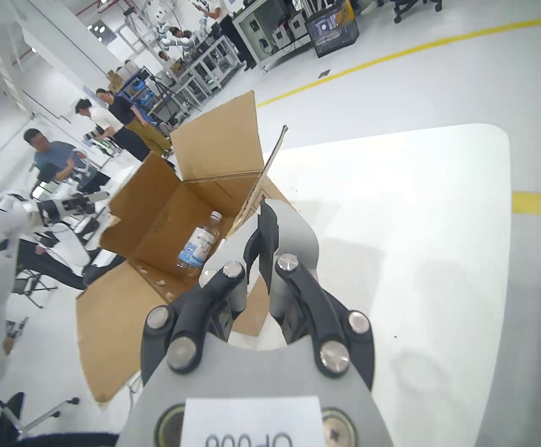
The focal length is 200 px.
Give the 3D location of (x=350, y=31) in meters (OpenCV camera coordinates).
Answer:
(0.996, -2.070, 2.098)

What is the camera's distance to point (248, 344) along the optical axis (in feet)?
1.171

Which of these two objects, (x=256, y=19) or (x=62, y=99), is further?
(x=62, y=99)

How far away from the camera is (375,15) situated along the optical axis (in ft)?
7.279

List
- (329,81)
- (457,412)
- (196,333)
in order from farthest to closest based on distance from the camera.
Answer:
(329,81)
(457,412)
(196,333)

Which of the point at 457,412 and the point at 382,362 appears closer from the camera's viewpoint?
the point at 457,412

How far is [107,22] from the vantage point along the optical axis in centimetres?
431.2

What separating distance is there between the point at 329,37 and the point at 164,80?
11.345ft

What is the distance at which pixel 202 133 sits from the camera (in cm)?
39.3

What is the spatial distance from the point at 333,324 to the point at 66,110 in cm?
730.8

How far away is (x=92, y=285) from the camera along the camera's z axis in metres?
0.410

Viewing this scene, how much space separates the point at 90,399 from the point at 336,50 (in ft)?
13.627

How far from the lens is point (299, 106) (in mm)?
2057

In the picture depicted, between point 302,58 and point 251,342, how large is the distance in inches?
137.81

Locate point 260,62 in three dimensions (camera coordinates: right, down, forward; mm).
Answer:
(-19, -2588, 3269)

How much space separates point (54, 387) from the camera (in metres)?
1.773

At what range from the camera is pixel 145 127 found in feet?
11.488

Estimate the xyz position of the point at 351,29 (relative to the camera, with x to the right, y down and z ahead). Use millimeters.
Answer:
(1003, -2103, 2098)

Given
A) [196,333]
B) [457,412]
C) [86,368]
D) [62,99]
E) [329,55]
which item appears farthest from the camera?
[62,99]

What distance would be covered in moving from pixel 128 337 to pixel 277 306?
0.870 feet

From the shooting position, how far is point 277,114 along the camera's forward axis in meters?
2.264

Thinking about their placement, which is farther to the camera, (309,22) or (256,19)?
(256,19)

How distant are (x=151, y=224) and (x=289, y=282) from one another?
0.453 m
